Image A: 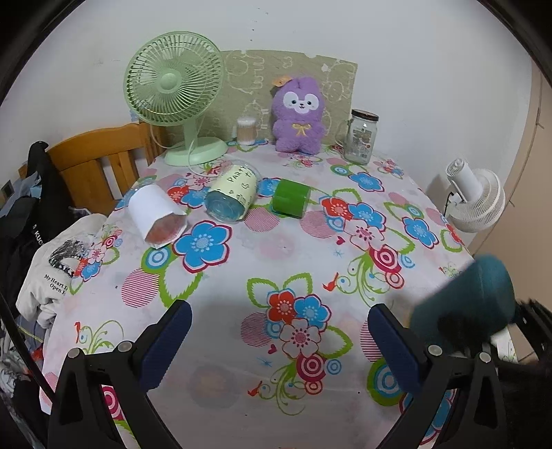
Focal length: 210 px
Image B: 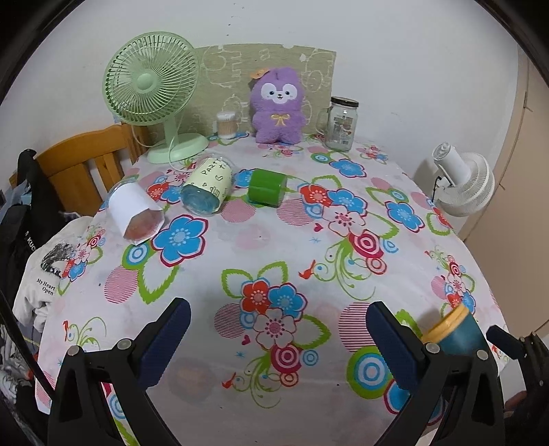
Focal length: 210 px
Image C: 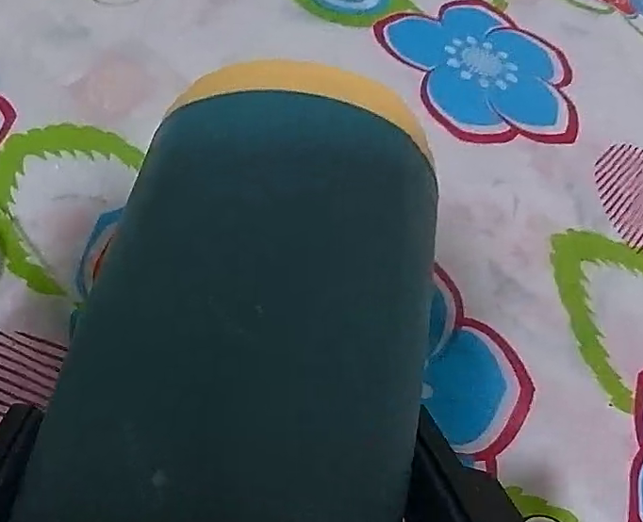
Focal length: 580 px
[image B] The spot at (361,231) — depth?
290 millimetres

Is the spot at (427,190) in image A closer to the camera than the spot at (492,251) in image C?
no

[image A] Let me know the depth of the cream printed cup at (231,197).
267 millimetres

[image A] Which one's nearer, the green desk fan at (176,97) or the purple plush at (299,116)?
the green desk fan

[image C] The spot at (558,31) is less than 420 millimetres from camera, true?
yes

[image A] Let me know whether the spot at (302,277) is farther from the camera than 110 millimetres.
yes

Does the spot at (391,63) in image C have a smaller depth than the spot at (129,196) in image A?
yes

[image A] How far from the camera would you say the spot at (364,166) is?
506 millimetres

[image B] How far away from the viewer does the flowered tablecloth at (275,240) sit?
272 millimetres

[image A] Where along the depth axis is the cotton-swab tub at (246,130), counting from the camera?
521 millimetres

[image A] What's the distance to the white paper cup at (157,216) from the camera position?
232 millimetres

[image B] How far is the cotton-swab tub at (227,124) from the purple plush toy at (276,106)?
150 millimetres

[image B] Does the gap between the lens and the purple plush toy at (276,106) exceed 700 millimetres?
no

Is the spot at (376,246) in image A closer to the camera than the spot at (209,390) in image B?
no

